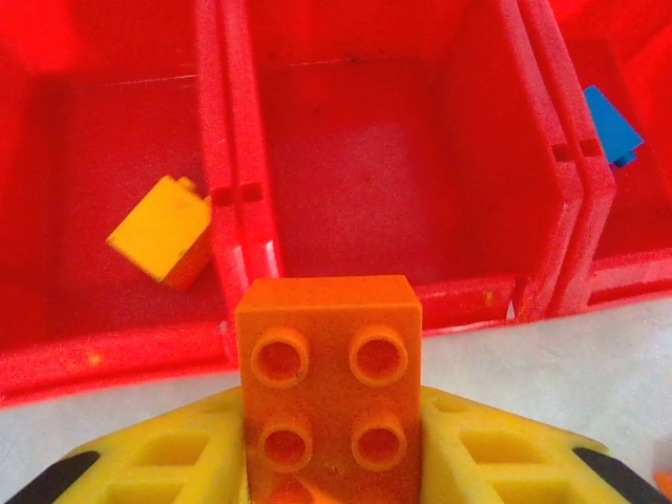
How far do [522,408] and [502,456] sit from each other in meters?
0.15

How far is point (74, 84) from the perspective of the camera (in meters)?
0.23

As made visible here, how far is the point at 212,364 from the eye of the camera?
0.547 ft

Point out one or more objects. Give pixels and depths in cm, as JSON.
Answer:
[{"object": "square four-stud orange brick", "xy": [328, 357], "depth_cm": 7.1}, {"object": "yellow brick", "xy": [158, 229], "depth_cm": 17.9}, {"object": "blue brick", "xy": [611, 126], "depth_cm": 20.0}]

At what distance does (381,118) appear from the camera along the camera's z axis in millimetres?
232

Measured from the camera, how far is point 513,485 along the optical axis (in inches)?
2.23

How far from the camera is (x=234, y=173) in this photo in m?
0.14

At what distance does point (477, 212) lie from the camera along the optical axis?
0.20 meters

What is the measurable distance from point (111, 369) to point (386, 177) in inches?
6.26

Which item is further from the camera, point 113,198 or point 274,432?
point 113,198

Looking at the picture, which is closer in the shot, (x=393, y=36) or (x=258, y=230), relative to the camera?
(x=258, y=230)

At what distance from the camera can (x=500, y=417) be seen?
2.88 inches

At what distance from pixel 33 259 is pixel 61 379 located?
68 millimetres

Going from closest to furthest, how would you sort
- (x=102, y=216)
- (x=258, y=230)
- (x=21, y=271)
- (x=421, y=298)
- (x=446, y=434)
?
(x=446, y=434) < (x=258, y=230) < (x=421, y=298) < (x=21, y=271) < (x=102, y=216)

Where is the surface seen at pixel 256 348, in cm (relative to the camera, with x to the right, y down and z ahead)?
(-1.2, 1.6, 6.8)

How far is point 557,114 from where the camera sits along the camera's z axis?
150mm

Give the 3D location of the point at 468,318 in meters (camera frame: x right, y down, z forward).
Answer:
(0.059, 0.028, 0.175)

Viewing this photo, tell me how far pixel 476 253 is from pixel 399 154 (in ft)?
0.22
